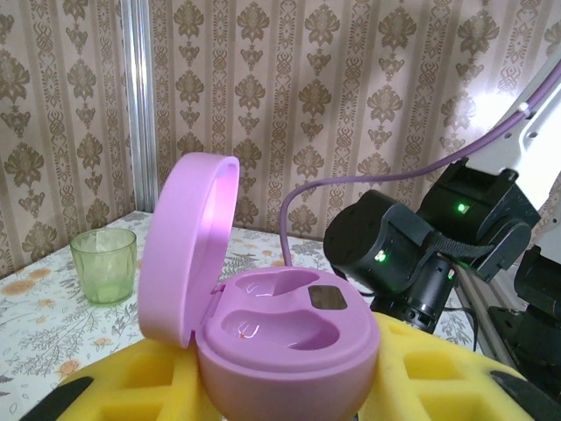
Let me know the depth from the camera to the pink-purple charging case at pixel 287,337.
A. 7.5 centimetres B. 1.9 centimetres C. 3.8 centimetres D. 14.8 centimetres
A. 7.5 centimetres
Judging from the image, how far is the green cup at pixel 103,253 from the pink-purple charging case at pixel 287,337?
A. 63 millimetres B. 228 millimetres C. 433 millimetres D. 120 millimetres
C. 433 millimetres
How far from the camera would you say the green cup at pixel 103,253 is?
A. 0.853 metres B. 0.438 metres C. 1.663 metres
B. 0.438 metres
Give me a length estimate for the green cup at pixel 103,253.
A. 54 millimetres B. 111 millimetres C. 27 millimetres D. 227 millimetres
B. 111 millimetres
